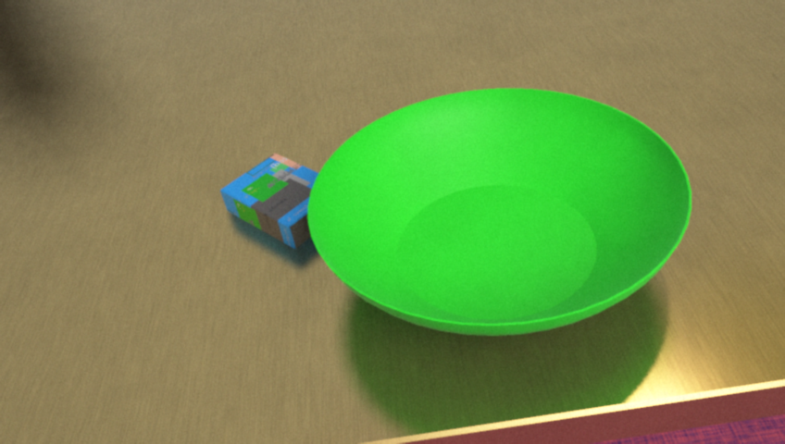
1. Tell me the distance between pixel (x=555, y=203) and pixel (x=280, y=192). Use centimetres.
18.7 centimeters.
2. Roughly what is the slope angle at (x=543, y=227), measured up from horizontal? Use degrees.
0°.
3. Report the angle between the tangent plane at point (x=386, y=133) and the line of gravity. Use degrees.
30°.
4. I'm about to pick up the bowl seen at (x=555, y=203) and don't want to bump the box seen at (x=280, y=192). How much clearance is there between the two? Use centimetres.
2.5 centimeters.
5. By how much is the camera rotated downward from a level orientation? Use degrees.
40°.
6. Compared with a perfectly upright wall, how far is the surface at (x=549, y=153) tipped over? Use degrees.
49°.
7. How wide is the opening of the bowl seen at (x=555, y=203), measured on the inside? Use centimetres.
21.2 centimeters.
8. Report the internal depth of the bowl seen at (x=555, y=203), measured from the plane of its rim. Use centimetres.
4.8 centimeters.
